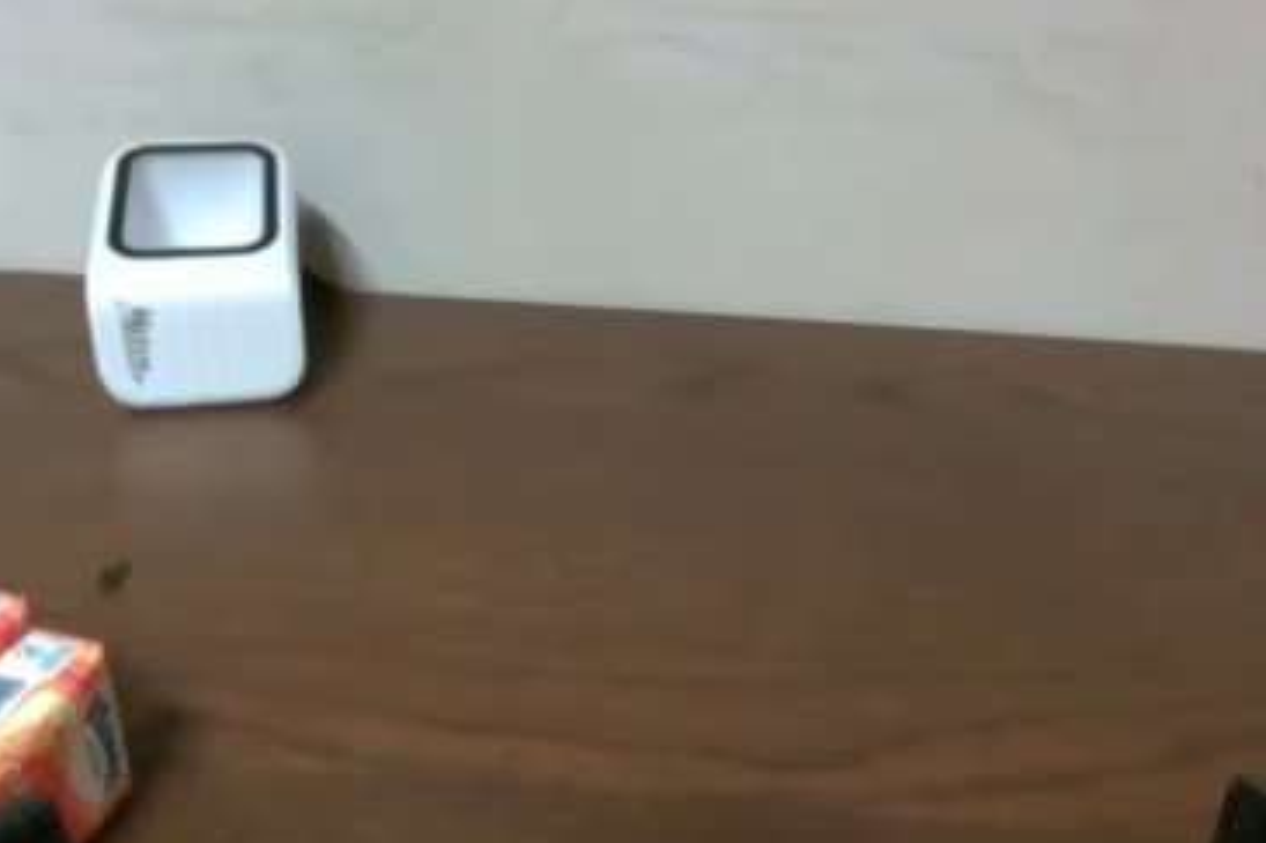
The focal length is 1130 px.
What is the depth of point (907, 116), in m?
0.56
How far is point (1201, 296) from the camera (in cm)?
59.8
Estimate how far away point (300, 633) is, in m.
0.37
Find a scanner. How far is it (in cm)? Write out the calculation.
Position in the image: (192, 272)
Opposite edges: (84, 278), (298, 269)
Span in pixels = √((298 − 84)² + (278 − 269)²) = 214 px
Real span ≈ 8.8 cm
Distance = focal length × real span / span in pixels = 1130 × 8.8 / 214 = 46.5 cm
